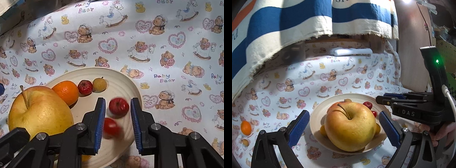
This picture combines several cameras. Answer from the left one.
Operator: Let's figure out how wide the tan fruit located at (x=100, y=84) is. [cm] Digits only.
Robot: 2.4
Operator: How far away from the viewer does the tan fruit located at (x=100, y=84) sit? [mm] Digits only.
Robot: 215
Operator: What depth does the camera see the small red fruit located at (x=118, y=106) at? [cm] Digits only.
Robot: 16.7
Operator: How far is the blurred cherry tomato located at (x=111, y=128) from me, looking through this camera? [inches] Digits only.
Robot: 5.6
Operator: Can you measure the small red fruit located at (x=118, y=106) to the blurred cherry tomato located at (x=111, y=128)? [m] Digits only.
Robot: 0.032
